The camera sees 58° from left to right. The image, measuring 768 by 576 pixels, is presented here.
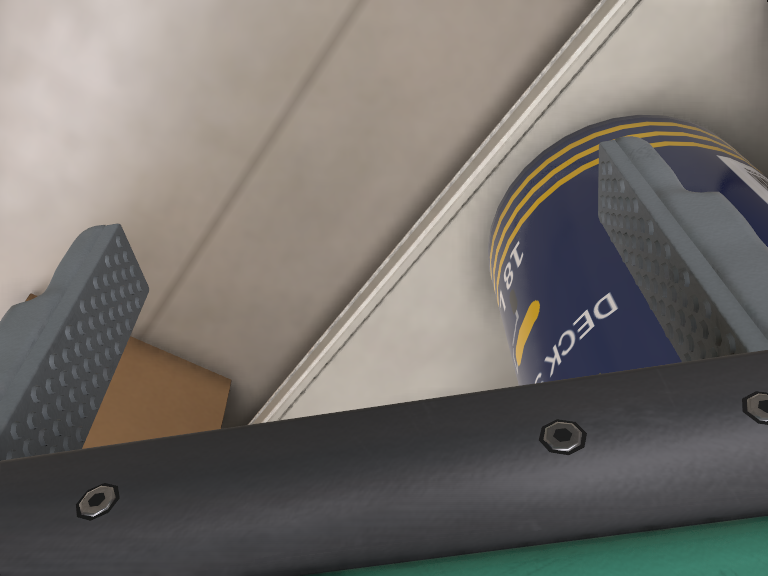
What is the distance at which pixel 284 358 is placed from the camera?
1.014 metres

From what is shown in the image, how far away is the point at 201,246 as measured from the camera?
35.45 inches

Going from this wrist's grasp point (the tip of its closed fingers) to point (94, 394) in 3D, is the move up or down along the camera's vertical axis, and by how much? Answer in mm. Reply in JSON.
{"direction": "down", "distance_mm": 38}

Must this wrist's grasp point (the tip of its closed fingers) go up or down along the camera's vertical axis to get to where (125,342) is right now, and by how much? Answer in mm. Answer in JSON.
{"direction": "down", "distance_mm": 29}

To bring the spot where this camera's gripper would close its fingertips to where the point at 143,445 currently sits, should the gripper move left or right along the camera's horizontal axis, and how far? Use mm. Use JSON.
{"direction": "left", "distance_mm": 23}

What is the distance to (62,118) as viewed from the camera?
0.797 metres

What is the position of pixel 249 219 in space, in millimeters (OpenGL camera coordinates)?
(-171, 87, -879)

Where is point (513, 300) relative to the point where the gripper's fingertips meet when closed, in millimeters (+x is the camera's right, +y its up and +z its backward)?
(115, -27, -422)

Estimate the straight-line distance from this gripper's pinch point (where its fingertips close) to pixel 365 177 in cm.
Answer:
69.7

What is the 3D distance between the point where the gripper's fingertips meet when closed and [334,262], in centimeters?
75.9

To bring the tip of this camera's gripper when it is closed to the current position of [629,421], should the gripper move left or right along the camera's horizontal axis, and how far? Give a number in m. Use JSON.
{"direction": "right", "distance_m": 0.031}

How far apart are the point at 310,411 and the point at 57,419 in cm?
72.9

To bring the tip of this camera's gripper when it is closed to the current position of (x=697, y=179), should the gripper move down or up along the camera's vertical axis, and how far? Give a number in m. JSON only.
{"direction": "up", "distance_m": 0.065}

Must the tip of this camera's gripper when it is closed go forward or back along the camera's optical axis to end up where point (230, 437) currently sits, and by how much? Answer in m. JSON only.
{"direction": "back", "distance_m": 0.084}

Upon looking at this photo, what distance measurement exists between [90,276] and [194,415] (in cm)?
84.2

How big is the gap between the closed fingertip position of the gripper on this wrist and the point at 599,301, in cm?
33.8

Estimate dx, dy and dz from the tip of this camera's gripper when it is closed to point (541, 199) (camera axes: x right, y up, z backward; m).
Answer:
(0.142, 0.061, -0.436)

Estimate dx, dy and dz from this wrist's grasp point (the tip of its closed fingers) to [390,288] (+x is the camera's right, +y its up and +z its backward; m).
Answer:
(0.012, -0.017, -0.576)

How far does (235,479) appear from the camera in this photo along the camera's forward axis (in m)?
0.074

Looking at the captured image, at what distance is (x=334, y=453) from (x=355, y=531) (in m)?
0.010
